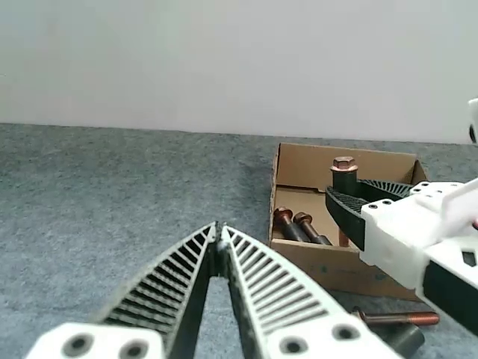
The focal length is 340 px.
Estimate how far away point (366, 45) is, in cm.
43.2
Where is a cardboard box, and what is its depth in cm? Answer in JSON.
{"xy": [302, 176], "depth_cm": 38.8}
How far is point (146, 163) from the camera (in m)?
0.433
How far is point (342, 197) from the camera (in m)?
0.246
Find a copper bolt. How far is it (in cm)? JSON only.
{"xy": [419, 318], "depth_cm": 26.4}
